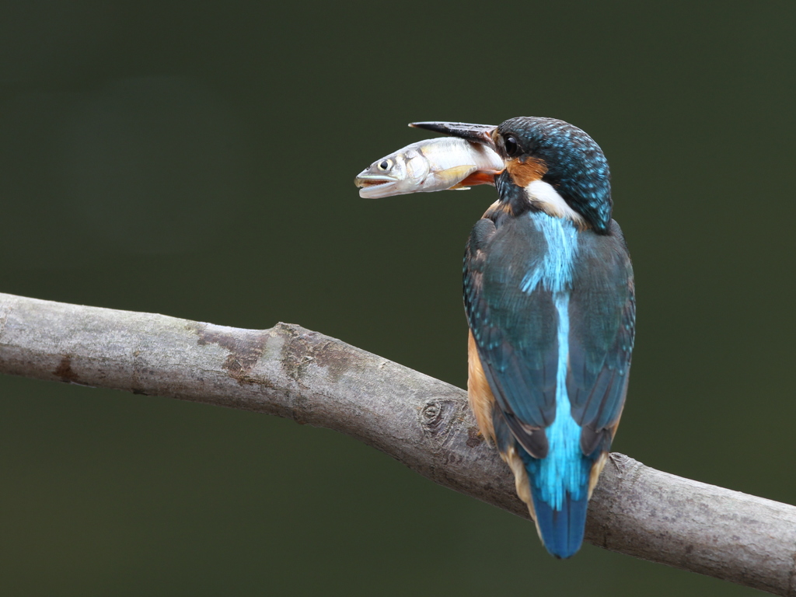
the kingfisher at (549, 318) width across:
47 millimeters
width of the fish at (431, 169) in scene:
17 millimeters
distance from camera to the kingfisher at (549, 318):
344 millimeters
